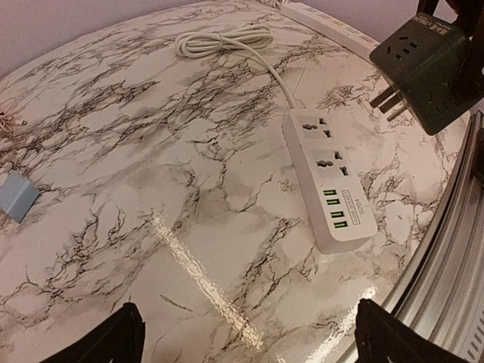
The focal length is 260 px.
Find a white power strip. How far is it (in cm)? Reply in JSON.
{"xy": [342, 218], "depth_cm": 20.2}
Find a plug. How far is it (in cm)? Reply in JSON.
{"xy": [420, 58], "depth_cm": 10.7}
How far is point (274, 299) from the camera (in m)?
0.190
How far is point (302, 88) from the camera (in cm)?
35.3
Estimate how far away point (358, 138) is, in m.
0.305
